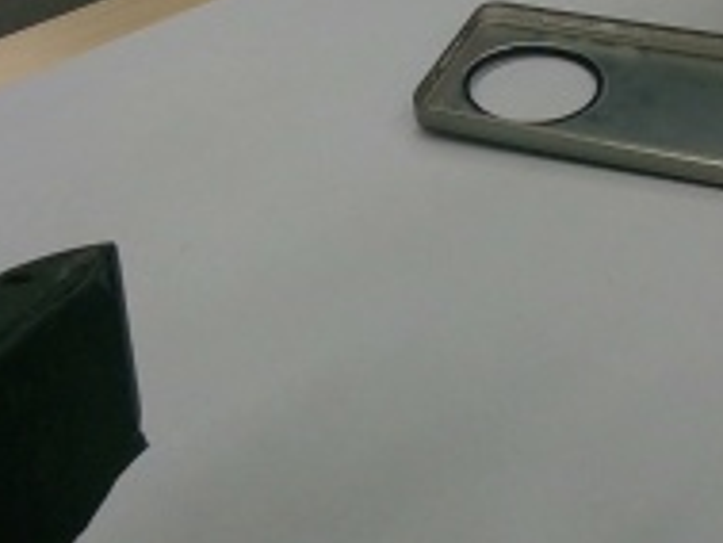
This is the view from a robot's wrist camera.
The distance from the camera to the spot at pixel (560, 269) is 0.247 meters.
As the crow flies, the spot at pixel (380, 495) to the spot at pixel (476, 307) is 0.063 meters.
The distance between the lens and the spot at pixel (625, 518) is 0.191 meters.
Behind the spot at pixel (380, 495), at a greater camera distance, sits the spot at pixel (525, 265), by 0.044 meters.
